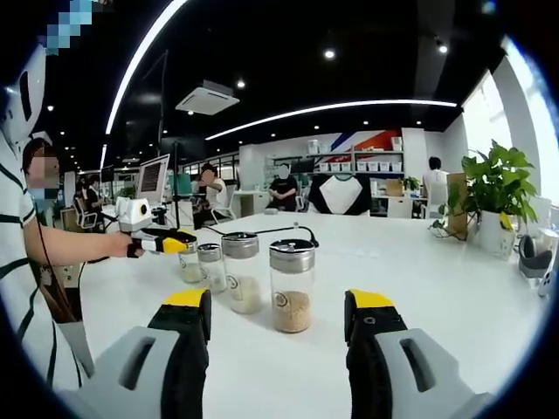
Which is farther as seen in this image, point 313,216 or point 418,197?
point 418,197

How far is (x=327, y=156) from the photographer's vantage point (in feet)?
16.740

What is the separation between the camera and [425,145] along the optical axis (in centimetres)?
351.1

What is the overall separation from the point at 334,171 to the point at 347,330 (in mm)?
5306

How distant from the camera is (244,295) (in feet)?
0.803

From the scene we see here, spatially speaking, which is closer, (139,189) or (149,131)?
(139,189)

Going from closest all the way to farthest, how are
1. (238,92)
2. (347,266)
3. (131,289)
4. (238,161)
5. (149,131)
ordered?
(131,289) → (347,266) → (238,92) → (149,131) → (238,161)

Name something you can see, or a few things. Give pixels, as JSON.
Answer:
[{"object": "striped sleeve", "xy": [25, 206]}]

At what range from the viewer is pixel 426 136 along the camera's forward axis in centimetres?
350.0

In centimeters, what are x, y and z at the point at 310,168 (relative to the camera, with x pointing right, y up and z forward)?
(71.9, 88.0, 390.4)

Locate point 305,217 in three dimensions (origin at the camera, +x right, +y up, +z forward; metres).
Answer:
(0.159, -0.048, 1.044)

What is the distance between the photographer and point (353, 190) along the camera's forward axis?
48.85 inches

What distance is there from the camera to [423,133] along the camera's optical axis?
3.496 m

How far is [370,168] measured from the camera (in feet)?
14.271

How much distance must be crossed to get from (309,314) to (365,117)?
5420mm

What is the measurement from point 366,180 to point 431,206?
58.63 inches

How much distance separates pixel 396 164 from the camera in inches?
156.75

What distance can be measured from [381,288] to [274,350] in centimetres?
22.8
